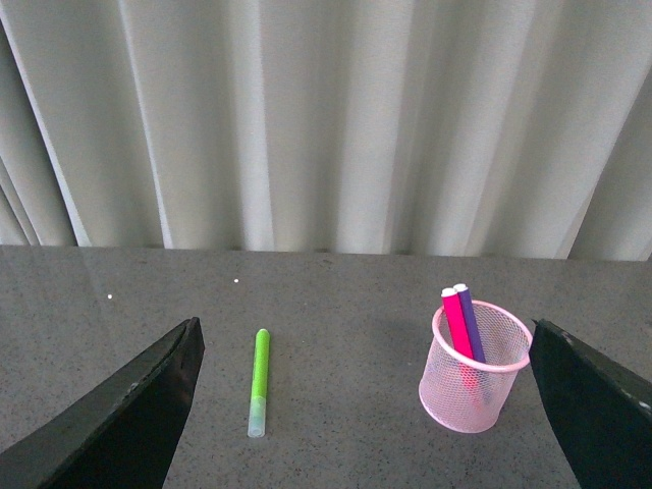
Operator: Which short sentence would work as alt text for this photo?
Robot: A pink mesh cup holds two pens while a green pen lies apart on a dark grey surface.
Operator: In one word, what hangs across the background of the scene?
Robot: Curtain
Operator: For this image, determine the depth of pixel (78, 97). Roughly is fine. Tell me briefly.
Robot: Roughly 21 inches from the viewpoint.
Operator: Guess how far the cup near (476, 374) is from the lens. Roughly is fine. Tell me briefly.
Robot: Estimated at 14 inches.
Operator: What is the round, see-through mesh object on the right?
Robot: A pen holder
Operator: Depth ordering question: the pink pen near (457, 321) in front of pixel (248, 160) relative to the camera? Return a boolean.
Robot: true
Operator: Find the depth of pixel (487, 173). Roughly is fine. Tell me briefly.
Robot: Around 23 inches.
